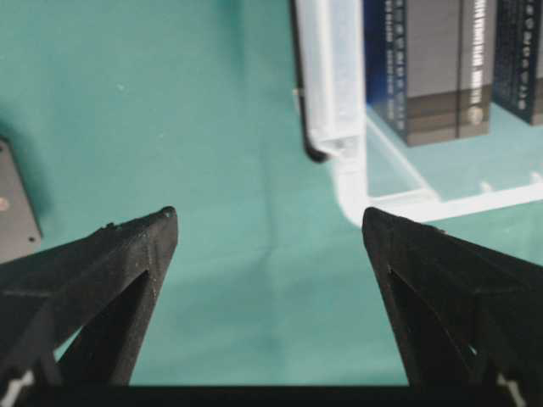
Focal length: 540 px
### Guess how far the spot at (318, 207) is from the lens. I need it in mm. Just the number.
470

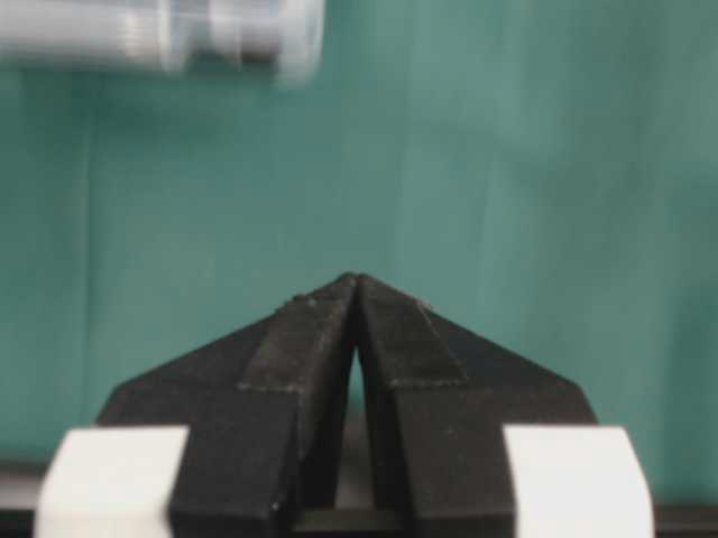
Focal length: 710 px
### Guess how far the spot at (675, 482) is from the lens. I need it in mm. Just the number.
485

